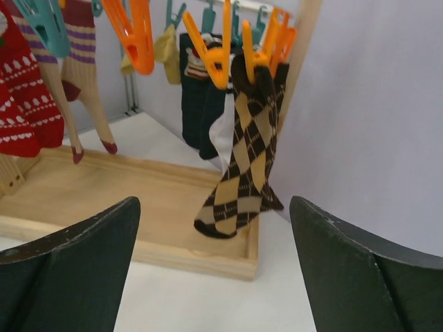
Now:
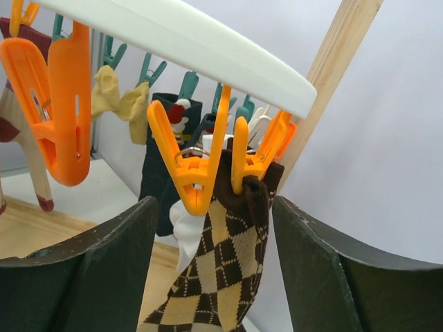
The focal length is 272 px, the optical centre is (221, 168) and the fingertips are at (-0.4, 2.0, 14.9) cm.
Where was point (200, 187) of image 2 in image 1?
[220, 67]
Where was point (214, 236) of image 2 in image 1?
[242, 124]
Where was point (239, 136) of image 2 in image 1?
[245, 35]
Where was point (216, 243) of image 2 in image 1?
[244, 129]
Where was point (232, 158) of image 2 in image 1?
[244, 54]
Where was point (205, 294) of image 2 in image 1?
[243, 175]
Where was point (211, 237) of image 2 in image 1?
[240, 126]
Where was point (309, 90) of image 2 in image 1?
out of view
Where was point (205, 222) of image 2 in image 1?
[235, 117]
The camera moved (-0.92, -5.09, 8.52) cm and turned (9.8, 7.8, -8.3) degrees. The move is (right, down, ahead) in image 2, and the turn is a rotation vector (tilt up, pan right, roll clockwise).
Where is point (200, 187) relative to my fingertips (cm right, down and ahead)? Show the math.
Match in image 1: (220, 67)
Lens distortion: small
Corrected for the turn = (220, 67) rotated by (-9.8, -7.8, 8.3) degrees = (194, 115)
Disparity in y = 115 − 187 = -72 px
Pixels from centre = 115 − 168 = -53 px
Depth = (focal length × move down − pixels from centre × move ahead) ÷ disparity = (272 × (-5.09) − (-53) × 8.52) ÷ (-72) = (-1384.48 − (-451.56)) ÷ (-72) = -932.92 ÷ (-72) = 13.0 cm
Right of the camera = (x − centre x) × depth ÷ focal length = (200 − 221) × 13.0 ÷ 272 = -1.0 cm
Down from the camera = (y − centre y) × depth ÷ focal length = (187 − 168) × 13.0 ÷ 272 = 0.9 cm
From the fingertips = (right, down, depth) − fingertips = (-1.0, 0.9, 13.0) − (-0.4, 2.0, 14.9) = (-0.6, -1.1, -1.9) cm
Between the fingers? no
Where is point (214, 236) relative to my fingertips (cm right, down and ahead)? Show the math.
Match in image 1: (242, 124)
Lens distortion: small
Corrected for the turn = (242, 124) rotated by (-9.8, -7.8, 8.3) degrees = (208, 172)
Disparity in y = 172 − 236 = -64 px
Pixels from centre = 172 − 168 = 4 px
Depth = (focal length × move down − pixels from centre × move ahead) ÷ disparity = (272 × (-5.09) − 4 × 8.52) ÷ (-64) = (-1384.48 − 34.08) ÷ (-64) = -1418.56 ÷ (-64) = 22.2 cm
Right of the camera = (x − centre x) × depth ÷ focal length = (214 − 221) × 22.2 ÷ 272 = -0.6 cm
Down from the camera = (y − centre y) × depth ÷ focal length = (236 − 168) × 22.2 ÷ 272 = 5.5 cm
From the fingertips = (right, down, depth) − fingertips = (-0.6, 5.5, 22.2) − (-0.4, 2.0, 14.9) = (-0.2, 3.5, 7.3) cm
Between the fingers? no
